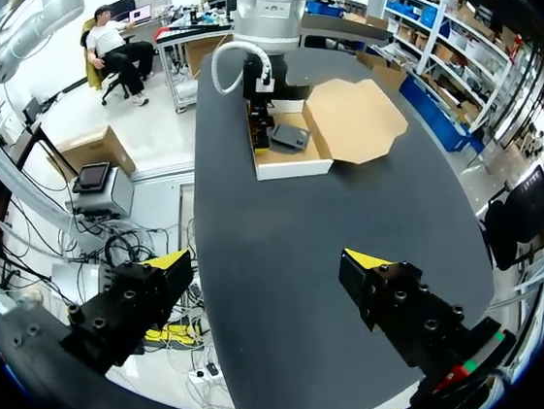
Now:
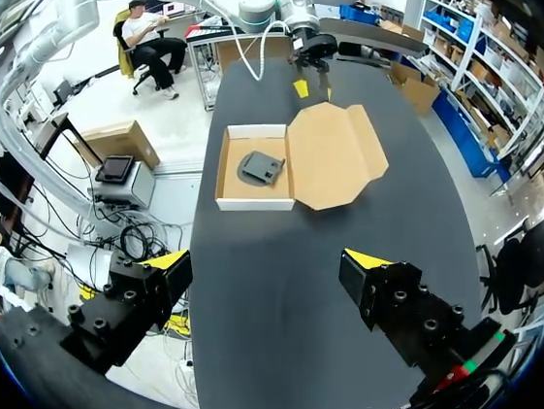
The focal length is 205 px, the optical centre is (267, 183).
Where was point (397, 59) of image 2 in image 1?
[362, 49]
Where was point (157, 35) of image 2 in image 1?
[123, 42]
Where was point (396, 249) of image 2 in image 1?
[401, 203]
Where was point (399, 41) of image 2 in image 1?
[364, 31]
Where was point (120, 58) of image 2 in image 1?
[88, 70]
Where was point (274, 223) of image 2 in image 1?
[282, 191]
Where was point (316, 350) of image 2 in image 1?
[353, 315]
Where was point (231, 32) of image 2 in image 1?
[201, 31]
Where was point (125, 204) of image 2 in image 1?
[105, 214]
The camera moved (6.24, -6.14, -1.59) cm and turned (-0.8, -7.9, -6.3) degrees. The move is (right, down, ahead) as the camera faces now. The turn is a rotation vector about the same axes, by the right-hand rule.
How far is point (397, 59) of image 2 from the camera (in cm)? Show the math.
Match in image 1: (362, 49)
Lens distortion: too large to triangulate
Depth ≈ 182.0 cm
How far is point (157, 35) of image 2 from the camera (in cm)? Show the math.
Match in image 1: (123, 42)
Lens distortion: too large to triangulate
Depth ≈ 171.8 cm
